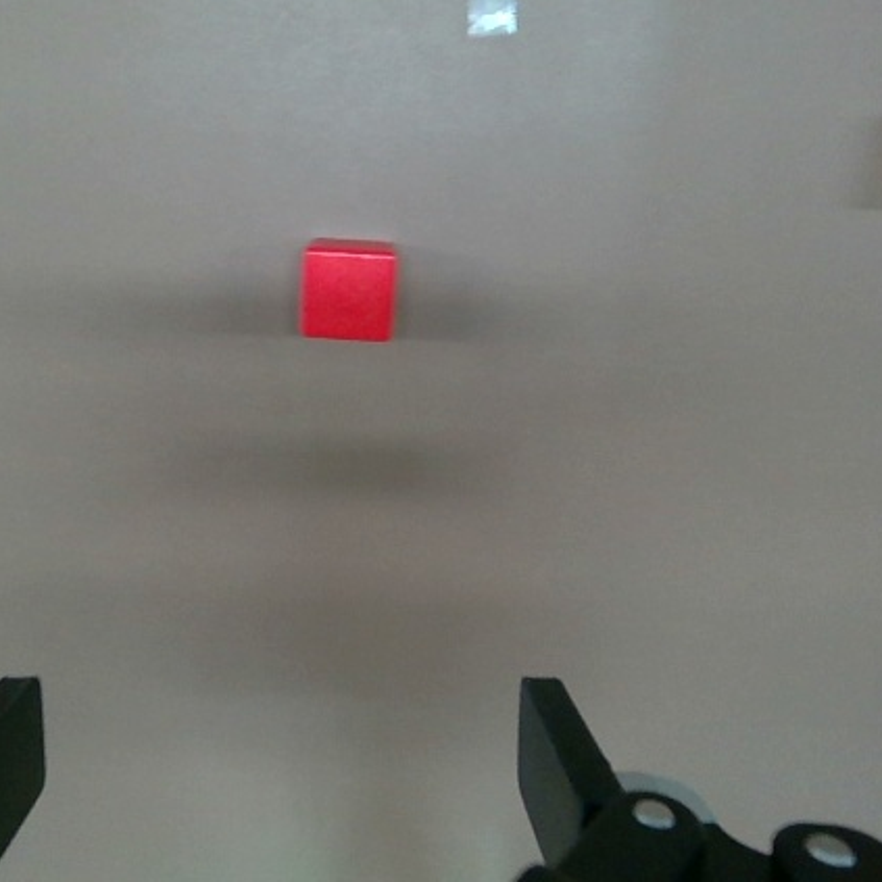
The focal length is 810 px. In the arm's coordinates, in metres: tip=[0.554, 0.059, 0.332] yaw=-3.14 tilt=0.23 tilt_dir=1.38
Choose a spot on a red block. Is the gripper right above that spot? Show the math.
Red block: pixel (349, 288)
Going straight down, the gripper lands at: (337, 339)
Offset right in the picture ≈ 0.006 m
Offset up in the picture ≈ 0.028 m
Picture right, in the arm's axes = (cos(yaw), sin(yaw)) = (cos(-3.14), sin(-3.14)) = (-1.000, -0.002)
Picture up, in the arm's axes = (-sin(yaw), cos(yaw)) = (0.002, -1.000)
Move = offset right × picture right + offset up × picture up = 0.006 × (-1.000, -0.002) + 0.028 × (0.002, -1.000) = (-0.006, -0.028) m
Target = tip + move = (0.554, 0.059) + (-0.006, -0.028) = (0.548, 0.031) m
Length of the move = √((-0.006)² + (-0.028)²) = 0.029 m
Lined up (within 0.02 m)? 0.029 ≥ 0.02, so no
